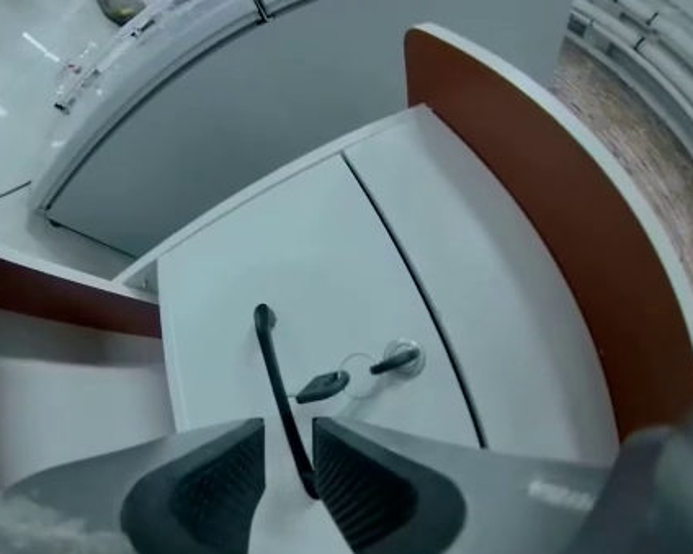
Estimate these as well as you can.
measured distance the thin black handle seen at (278, 389) to the brown inner wall seen at (61, 301) = 23.8 cm
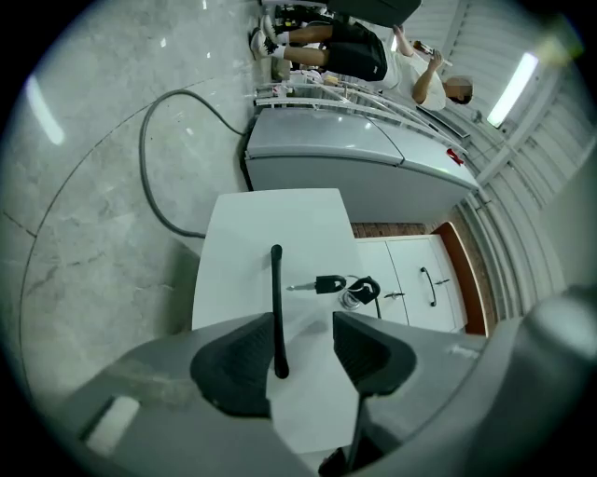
measured distance the point at (394, 136) to the point at (251, 129) = 71.8 cm
